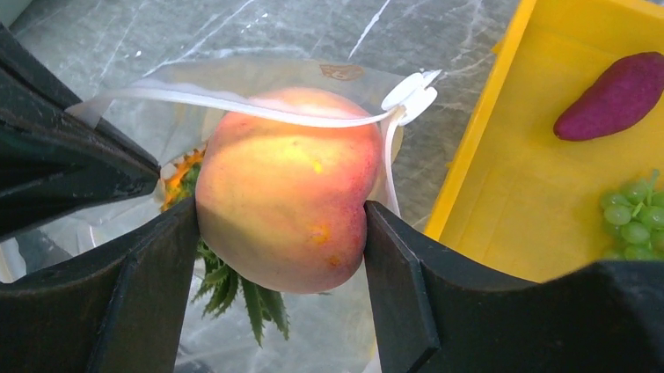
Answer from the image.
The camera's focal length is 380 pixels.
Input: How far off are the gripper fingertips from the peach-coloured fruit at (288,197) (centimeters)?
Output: 3.1
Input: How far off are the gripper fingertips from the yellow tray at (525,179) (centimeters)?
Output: 30.8
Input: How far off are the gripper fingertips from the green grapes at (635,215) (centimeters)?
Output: 33.7
